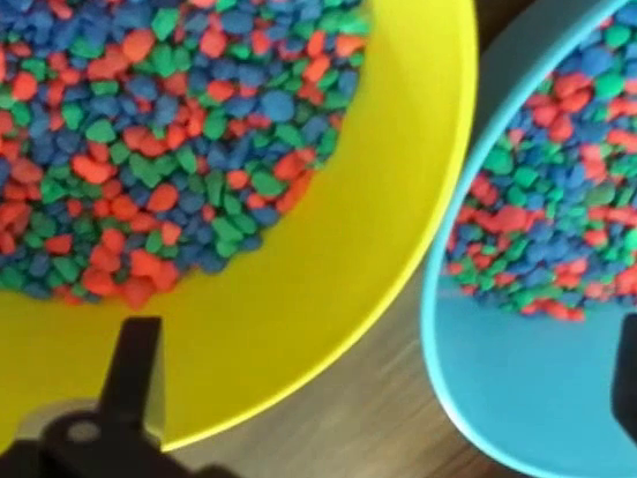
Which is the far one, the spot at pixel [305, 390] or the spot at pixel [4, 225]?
the spot at pixel [305, 390]
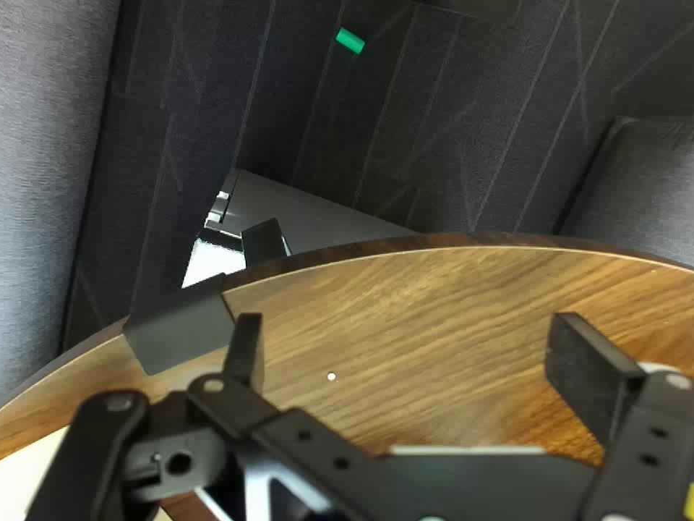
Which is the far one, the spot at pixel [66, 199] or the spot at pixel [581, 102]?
the spot at pixel [581, 102]
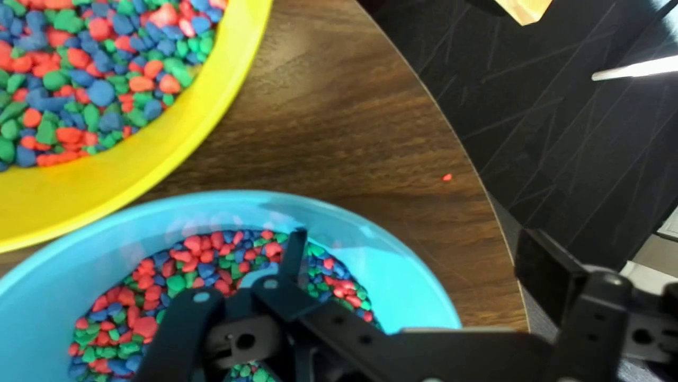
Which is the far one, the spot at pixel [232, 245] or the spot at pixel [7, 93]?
the spot at pixel [232, 245]
